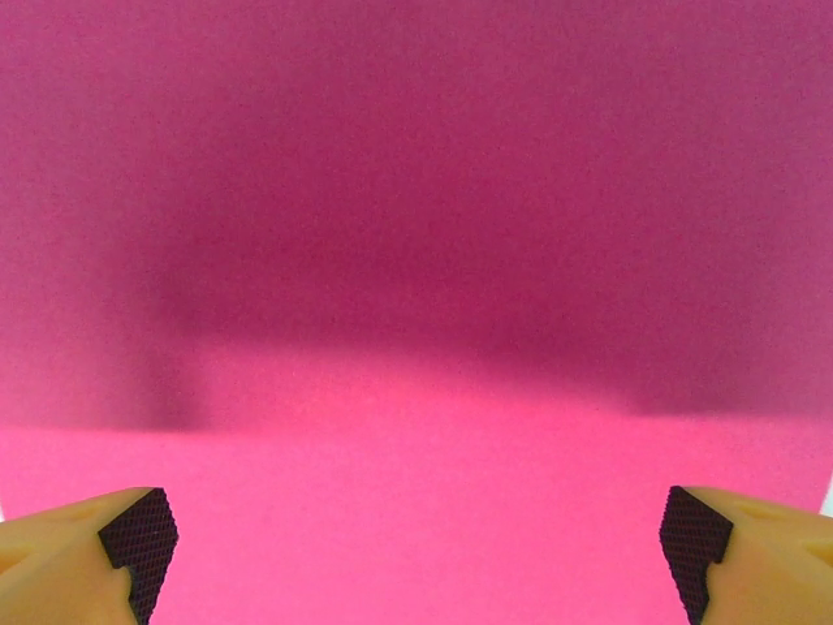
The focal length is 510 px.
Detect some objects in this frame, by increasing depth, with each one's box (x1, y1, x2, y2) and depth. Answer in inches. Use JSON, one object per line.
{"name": "pink paper sheet", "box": [0, 0, 833, 427], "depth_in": 3.8}
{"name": "pink paper sheet", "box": [0, 391, 833, 625], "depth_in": 4.7}

